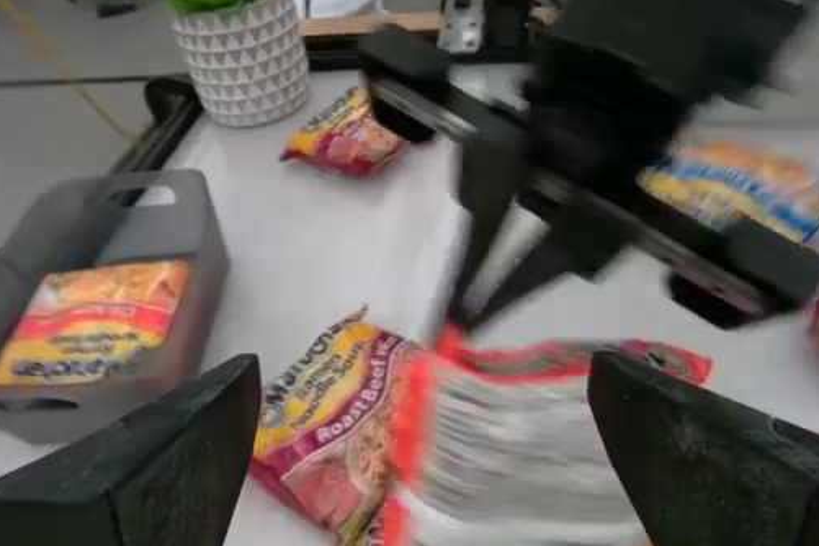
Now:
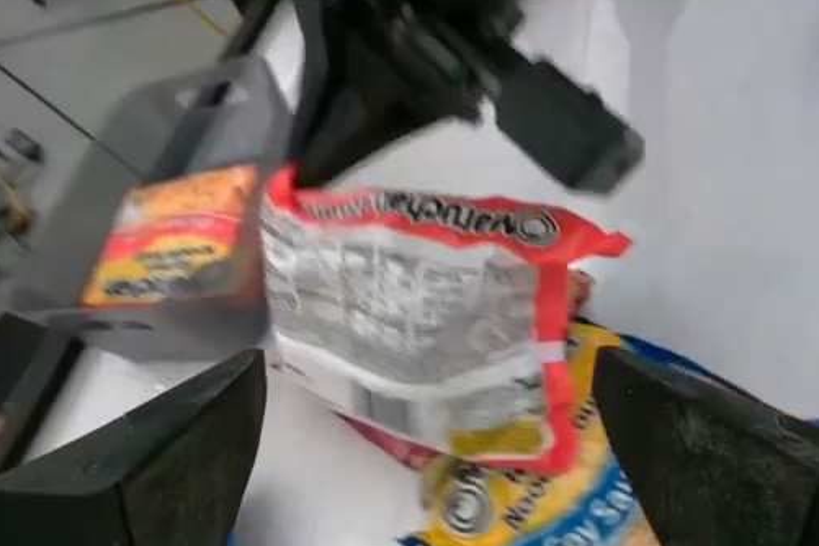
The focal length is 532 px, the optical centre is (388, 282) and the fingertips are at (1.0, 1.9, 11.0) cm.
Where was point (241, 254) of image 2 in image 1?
[169, 342]
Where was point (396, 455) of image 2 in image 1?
[315, 519]
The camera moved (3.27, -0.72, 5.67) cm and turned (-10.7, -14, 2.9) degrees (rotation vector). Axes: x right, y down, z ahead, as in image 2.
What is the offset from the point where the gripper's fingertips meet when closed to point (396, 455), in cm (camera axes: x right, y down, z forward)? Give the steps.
Same point in image 1: (315, 519)
Lens distortion: small
Corrected for the turn = (315, 519) rotated by (10.7, 14, -2.9) degrees = (455, 407)
Shift in x = 455 - 396 = 59 px
Pixels from centre = 455 - 388 = 67 px
Depth = (focal length · move right - pixels from centre · move ahead) / shift = (532 · 3.27 - 67 · 5.67) / 59 = (1739.64 - 379.89) / 59 = 1359.75 / 59 = 23.0 cm
Right of the camera = (x - centre x) · depth / focal length = (396 - 388) · 23.0 / 532 = 0.3 cm
Down from the camera = (y - centre y) · depth / focal length = (455 - 282) · 23.0 / 532 = 7.5 cm
Offset = (right, down, depth) - fingertips = (0.3, 7.5, 23.0) - (1.0, 1.9, 11.0) = (-0.7, 5.6, 12.0) cm
Would the fingertips close on that exact spot? no
